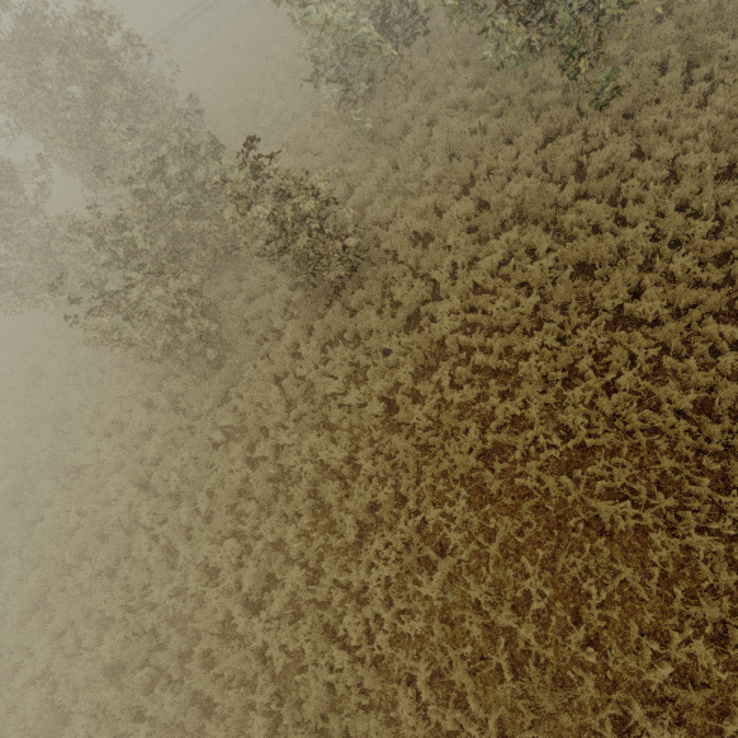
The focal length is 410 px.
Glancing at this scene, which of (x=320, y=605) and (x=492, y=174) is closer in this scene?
(x=320, y=605)

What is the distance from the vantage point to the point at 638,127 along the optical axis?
32.0ft

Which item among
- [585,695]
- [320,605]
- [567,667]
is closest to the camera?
[585,695]

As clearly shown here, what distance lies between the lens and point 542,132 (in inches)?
425

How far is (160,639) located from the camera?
8982mm

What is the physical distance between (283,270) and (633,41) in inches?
457

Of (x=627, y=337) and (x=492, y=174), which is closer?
(x=627, y=337)

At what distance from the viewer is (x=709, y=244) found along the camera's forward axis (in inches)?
311

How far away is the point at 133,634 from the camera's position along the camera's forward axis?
31.7 ft

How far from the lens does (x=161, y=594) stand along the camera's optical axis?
9422mm

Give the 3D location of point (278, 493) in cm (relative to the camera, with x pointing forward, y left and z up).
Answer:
(948, 210, -291)

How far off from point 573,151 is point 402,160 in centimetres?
511

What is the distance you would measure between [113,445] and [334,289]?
827 centimetres

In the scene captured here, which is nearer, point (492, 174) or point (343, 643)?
point (343, 643)

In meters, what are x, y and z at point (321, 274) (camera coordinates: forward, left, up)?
(9.92, 1.14, 2.29)

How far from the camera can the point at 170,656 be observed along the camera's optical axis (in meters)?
8.82

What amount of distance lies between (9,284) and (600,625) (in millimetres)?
18094

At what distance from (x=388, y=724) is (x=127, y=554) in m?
7.62

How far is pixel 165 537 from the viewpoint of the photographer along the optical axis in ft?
34.5

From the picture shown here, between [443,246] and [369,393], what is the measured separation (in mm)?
4467

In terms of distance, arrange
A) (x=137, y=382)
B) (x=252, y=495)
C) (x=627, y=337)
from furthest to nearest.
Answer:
1. (x=137, y=382)
2. (x=252, y=495)
3. (x=627, y=337)

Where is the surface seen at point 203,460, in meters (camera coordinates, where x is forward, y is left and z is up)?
(10.88, 4.38, -2.45)
